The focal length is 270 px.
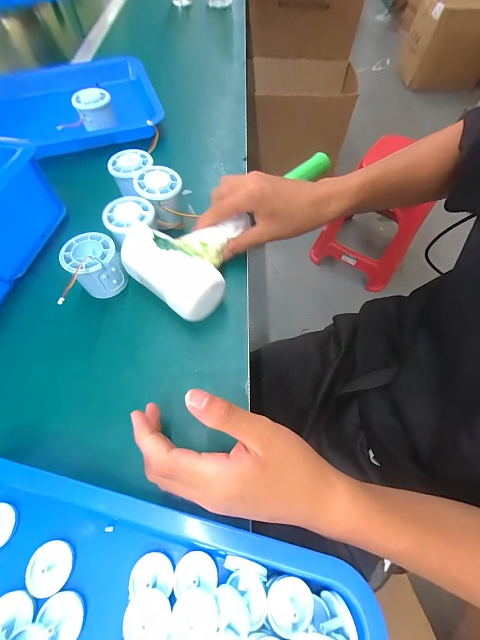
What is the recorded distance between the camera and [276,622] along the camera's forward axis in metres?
0.179

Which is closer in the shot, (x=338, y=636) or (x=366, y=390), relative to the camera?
(x=338, y=636)

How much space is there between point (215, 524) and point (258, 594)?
5.3 cm

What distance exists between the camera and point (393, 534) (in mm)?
196

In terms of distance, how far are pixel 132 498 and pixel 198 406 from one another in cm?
8.8

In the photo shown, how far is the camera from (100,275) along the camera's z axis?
287 mm

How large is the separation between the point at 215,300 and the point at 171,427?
133 mm

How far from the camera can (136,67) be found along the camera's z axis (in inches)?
20.91

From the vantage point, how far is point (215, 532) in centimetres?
19.2

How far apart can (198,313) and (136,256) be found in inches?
3.44

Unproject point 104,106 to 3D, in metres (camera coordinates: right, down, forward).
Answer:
(-0.211, -0.332, 0.422)

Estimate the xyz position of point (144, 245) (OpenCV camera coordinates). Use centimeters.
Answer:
(-9.9, -7.8, 28.2)

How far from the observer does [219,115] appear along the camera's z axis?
0.519 meters

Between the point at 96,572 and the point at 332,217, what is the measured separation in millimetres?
384

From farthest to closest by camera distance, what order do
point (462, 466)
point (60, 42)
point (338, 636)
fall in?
1. point (60, 42)
2. point (462, 466)
3. point (338, 636)

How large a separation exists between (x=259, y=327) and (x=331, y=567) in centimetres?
117.9

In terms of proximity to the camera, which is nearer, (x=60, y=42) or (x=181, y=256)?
(x=181, y=256)

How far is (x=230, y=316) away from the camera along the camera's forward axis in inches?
12.12

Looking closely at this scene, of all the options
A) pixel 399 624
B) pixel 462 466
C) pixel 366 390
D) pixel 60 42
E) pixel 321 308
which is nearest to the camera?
pixel 462 466

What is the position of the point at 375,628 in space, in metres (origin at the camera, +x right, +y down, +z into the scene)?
(0.084, 0.191, 0.168)

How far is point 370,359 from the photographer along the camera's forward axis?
0.394 m

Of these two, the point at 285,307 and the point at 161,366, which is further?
the point at 285,307

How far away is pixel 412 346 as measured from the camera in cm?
34.7
